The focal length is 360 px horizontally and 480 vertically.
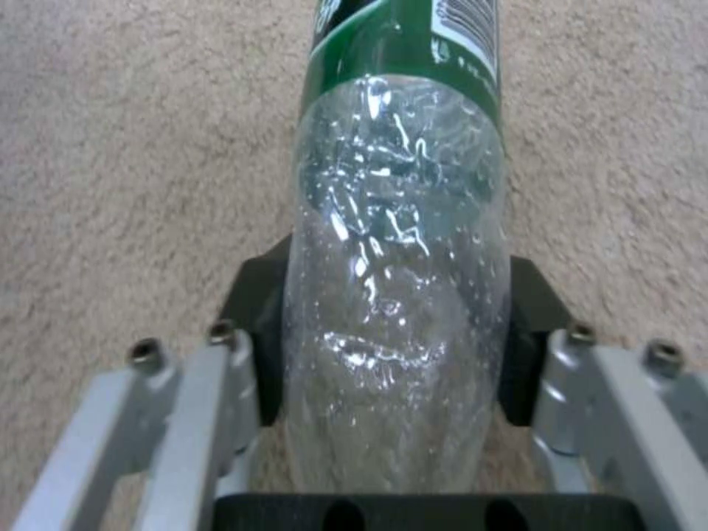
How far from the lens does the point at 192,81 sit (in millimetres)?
164

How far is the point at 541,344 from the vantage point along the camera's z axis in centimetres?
8.7

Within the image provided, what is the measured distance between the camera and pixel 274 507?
0.056m
